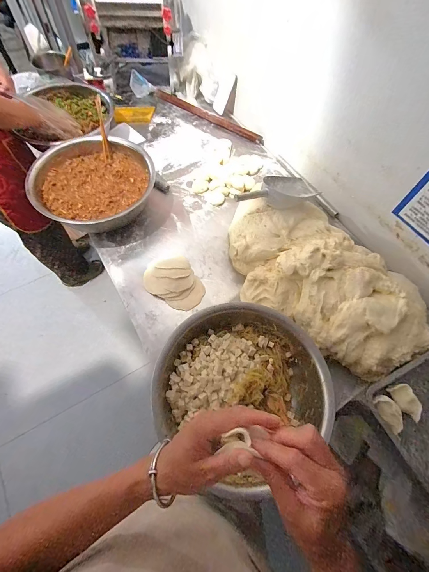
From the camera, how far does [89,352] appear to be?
1.513 m

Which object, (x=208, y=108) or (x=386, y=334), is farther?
(x=208, y=108)

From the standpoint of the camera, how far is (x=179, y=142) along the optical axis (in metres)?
1.136

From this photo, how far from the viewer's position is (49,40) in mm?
1341

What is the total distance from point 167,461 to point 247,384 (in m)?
0.329

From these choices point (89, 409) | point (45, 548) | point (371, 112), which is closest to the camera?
point (45, 548)

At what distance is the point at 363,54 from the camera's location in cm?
70.4

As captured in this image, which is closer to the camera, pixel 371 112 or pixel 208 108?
pixel 371 112

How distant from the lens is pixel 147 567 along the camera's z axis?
0.972ft

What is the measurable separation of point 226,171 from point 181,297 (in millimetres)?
554

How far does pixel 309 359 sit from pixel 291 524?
41.3 cm

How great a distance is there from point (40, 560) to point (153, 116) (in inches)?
54.99

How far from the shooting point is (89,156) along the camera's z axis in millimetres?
940

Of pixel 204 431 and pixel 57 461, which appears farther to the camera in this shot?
pixel 57 461

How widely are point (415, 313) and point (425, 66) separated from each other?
1.955 ft

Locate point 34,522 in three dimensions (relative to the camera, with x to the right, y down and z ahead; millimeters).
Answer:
(-198, 260, 290)

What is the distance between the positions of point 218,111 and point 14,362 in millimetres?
1721

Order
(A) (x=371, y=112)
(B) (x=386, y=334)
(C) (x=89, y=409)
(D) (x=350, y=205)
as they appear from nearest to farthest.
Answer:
(B) (x=386, y=334), (A) (x=371, y=112), (D) (x=350, y=205), (C) (x=89, y=409)

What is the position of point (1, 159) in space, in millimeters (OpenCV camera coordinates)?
(-754, -447, 932)

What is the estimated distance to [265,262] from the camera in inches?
30.55

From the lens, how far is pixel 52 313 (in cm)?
164.5

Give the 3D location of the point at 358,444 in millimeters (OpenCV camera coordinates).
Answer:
(482, 531, 884)

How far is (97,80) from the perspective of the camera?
4.098 ft
